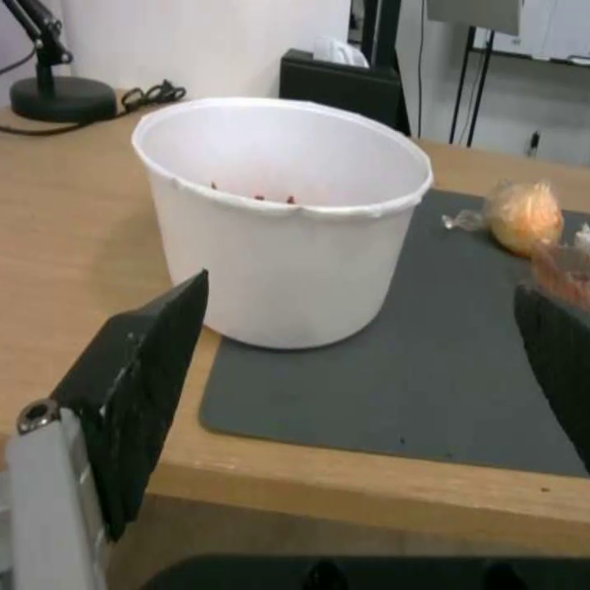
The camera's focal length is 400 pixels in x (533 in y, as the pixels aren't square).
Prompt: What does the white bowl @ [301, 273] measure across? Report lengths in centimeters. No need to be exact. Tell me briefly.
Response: In reality, the white bowl @ [301, 273] is 17 cm wide.

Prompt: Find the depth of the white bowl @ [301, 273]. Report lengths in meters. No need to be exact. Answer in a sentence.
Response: Along the camera's viewing axis, the white bowl @ [301, 273] is 0.26 m out.

